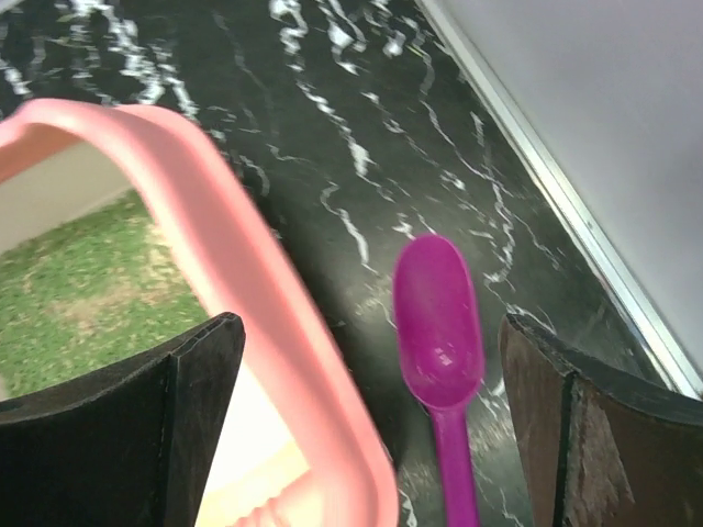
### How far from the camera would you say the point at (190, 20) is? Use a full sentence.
The camera is separated from the point at (190, 20) by 0.438 meters.

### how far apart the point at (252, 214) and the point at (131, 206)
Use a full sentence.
In the real scene, the point at (252, 214) and the point at (131, 206) are separated by 0.158 meters, point to point.

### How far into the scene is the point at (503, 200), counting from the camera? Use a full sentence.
Along the camera's viewing axis, the point at (503, 200) is 0.374 meters out.

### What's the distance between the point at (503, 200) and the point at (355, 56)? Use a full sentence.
The point at (355, 56) lies at a distance from the point at (503, 200) of about 0.177 meters.

